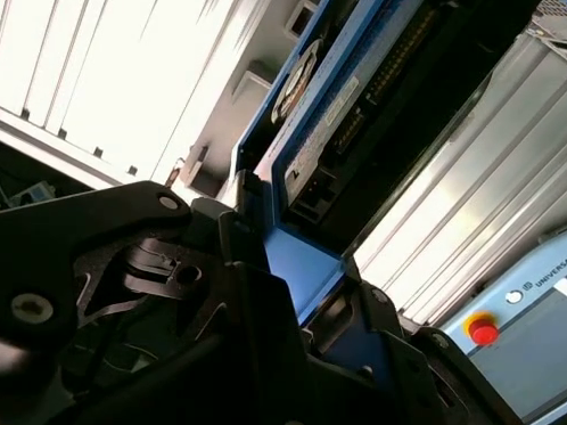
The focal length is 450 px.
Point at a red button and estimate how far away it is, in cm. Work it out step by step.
Position in the image: (483, 332)
Edge pixels: (478, 320), (490, 345)
Size in the image = sqrt((490 - 478)^2 + (345 - 320)^2) = 28 px
Real size ≈ 3.0 cm
Distance from the camera = focal length * real size / size in the image = 450 * 3.0 / 28 = 48.2 cm
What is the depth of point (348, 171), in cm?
12.8
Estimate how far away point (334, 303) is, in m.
0.13
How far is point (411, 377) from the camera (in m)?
0.09
